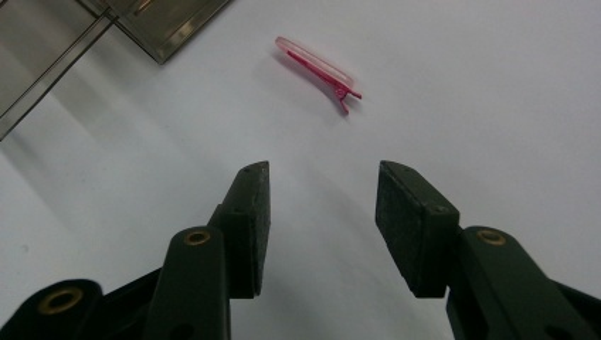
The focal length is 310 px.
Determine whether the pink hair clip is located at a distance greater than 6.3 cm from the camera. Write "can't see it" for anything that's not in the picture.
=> yes
